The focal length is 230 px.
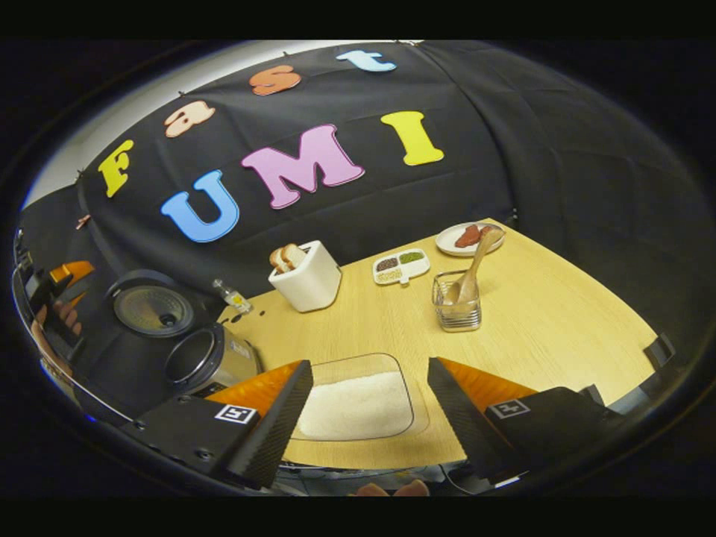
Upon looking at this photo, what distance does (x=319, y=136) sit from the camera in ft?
2.019

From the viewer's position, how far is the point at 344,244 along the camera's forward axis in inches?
33.31

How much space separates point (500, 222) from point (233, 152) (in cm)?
112.8

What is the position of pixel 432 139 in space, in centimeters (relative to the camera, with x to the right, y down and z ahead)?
(25.6, -53.3, 63.8)

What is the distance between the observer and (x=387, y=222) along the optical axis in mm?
810

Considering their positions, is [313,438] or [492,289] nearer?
[313,438]

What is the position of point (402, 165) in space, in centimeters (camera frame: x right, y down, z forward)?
(14.9, -40.9, 69.5)

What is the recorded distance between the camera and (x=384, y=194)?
2.464 ft

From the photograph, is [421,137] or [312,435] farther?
[421,137]

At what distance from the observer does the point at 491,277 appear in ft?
1.441

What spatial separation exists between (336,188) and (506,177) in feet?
2.340

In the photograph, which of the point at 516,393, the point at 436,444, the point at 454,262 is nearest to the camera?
the point at 516,393

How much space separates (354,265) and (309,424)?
1.888 feet

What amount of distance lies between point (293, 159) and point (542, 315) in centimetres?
83.3

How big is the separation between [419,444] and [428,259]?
0.527 metres

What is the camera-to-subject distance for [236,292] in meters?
0.735

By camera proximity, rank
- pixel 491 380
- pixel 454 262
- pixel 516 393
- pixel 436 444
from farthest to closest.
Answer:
pixel 454 262 → pixel 436 444 → pixel 491 380 → pixel 516 393

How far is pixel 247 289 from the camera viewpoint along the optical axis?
3.021 ft

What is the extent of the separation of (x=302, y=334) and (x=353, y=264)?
344 mm

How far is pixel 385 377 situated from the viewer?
0.328 m

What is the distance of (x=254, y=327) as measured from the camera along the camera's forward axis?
0.660 metres

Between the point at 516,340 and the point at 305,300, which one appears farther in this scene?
the point at 305,300

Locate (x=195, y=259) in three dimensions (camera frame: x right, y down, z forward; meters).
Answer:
(-0.732, -0.064, 0.803)
